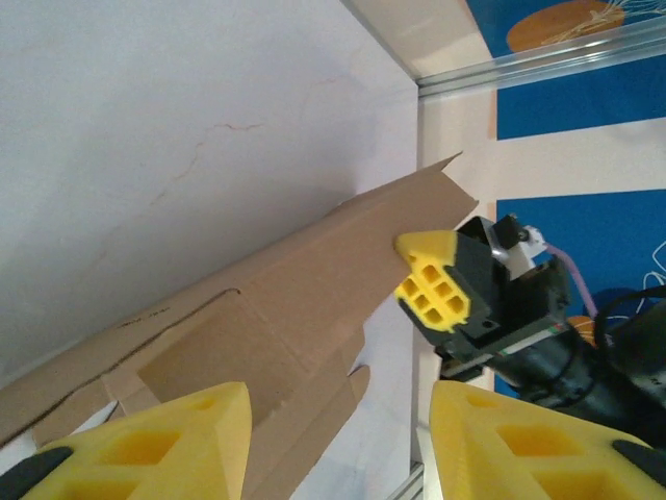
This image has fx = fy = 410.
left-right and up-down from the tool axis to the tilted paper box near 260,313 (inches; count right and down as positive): (-1.3, 1.1)
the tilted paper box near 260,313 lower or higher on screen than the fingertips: higher
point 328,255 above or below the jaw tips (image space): above
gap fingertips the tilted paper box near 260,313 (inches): 3.5
